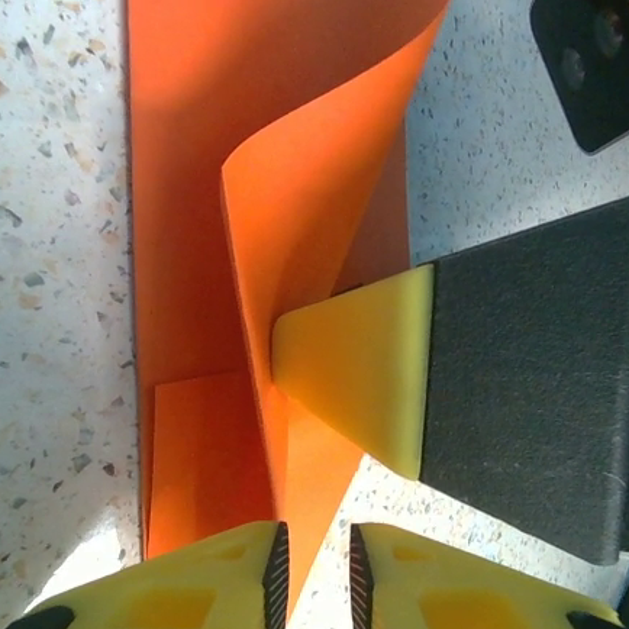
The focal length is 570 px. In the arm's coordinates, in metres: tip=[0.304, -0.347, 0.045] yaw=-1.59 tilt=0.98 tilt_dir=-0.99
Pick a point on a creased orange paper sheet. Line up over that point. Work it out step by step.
Creased orange paper sheet: pixel (271, 97)
Where the gripper would land: (192, 512)
Offset right in the picture ≈ 0.019 m
Offset up in the picture ≈ 0.090 m
Picture right, in the arm's axes = (cos(yaw), sin(yaw)) = (cos(-1.59), sin(-1.59)) = (-0.019, -1.000)
Picture up, in the arm's axes = (-sin(yaw), cos(yaw)) = (1.000, -0.019)
Move = offset right × picture right + offset up × picture up = 0.019 × (-0.019, -1.000) + 0.090 × (1.000, -0.019) = (0.090, -0.021) m
New position = tip + move = (0.304, -0.347) + (0.090, -0.021) = (0.394, -0.368) m
Length of the move = √(0.090² + (-0.021)²) = 0.092 m
Already lined up (within 0.02 m)? 0.092 ≥ 0.02, so no
